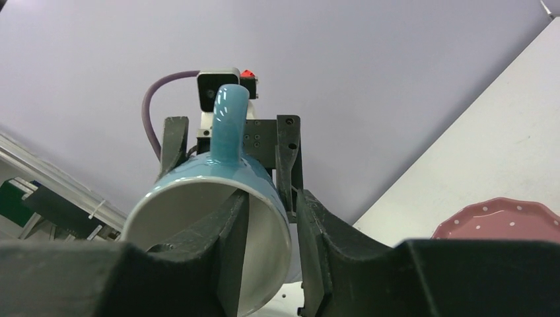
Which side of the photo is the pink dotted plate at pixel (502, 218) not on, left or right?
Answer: Left.
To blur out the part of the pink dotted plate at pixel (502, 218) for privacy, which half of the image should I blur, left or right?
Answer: Right.
